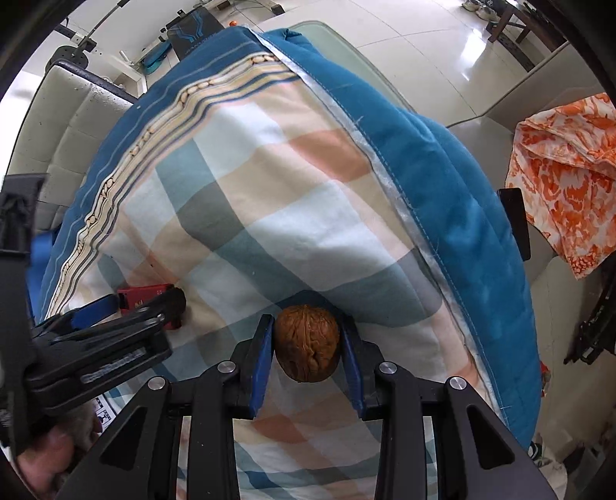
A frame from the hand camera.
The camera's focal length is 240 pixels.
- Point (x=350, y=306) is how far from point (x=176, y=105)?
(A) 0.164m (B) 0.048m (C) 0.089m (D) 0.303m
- (A) 0.164m
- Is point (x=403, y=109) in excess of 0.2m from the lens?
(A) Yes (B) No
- (B) No
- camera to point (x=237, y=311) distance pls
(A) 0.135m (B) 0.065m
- (A) 0.135m
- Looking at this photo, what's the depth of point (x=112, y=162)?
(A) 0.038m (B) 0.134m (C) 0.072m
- (B) 0.134m
